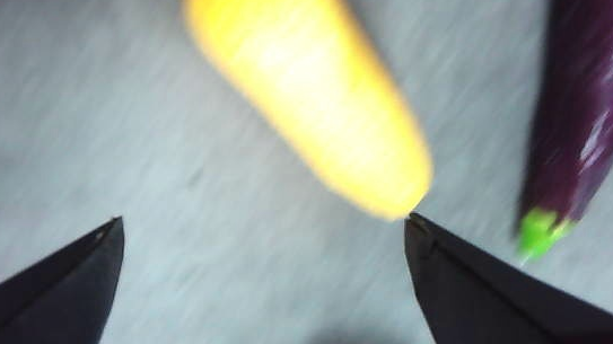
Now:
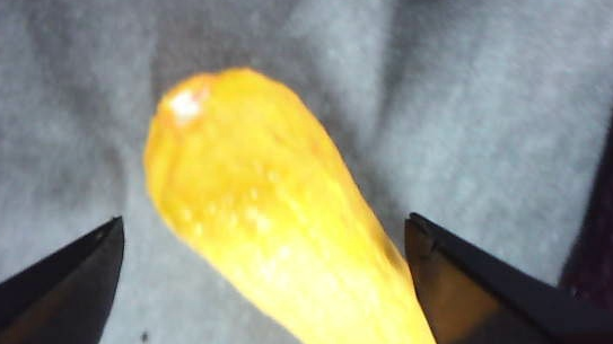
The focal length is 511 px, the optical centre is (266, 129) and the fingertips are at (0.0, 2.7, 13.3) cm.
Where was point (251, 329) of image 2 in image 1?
[277, 176]
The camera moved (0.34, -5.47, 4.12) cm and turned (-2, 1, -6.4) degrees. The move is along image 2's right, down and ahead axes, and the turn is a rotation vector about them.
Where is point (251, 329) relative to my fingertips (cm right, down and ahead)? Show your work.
Match in image 1: (277, 176)
Lens distortion: small
With the camera's turn undone = (277, 176) rotated by (2, -1, 6.4) degrees = (264, 159)
Parallax in y = 159 − 329 = -170 px
Pixels from centre = 159 − 129 = 30 px
Depth = (focal length × move down − pixels from centre × move ahead) / parallax = (511 × (-5.47) − 30 × 4.12) / (-170) = (-2795.17 − 123.6) / (-170) = -2918.77 / (-170) = 17.2 cm
Right of the camera = (x − centre x) × depth / focal length = (251 − 266) × 17.2 / 511 = -0.5 cm
Down from the camera = (y − centre y) × depth / focal length = (329 − 129) × 17.2 / 511 = 6.7 cm
Offset = (right, down, depth) − fingertips = (-0.5, 6.7, 17.2) − (0.0, 2.7, 13.3) = (-0.5, 4.0, 3.9) cm
If I closed now, would that point be between the fingertips? no
